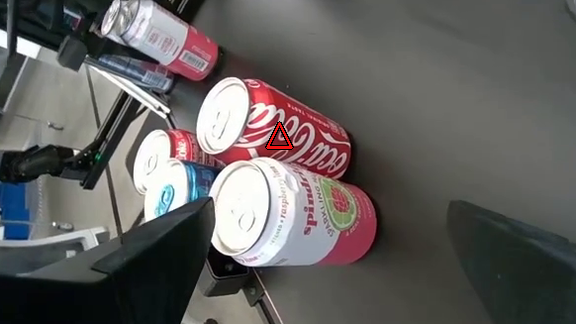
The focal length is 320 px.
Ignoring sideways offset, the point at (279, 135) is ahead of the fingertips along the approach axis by 0.108 meters.
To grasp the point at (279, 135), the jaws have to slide left.
